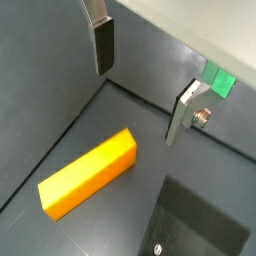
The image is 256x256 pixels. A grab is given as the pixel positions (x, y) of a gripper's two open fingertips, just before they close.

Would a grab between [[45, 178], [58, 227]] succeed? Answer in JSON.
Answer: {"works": false, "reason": "off_balance"}

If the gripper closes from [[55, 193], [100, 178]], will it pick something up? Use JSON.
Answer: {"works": false, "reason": "too_narrow"}

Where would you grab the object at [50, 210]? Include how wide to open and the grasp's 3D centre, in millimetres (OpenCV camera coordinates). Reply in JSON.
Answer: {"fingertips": [[83, 152], [106, 201]], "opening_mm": 81, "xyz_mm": [-52, 58, 262]}

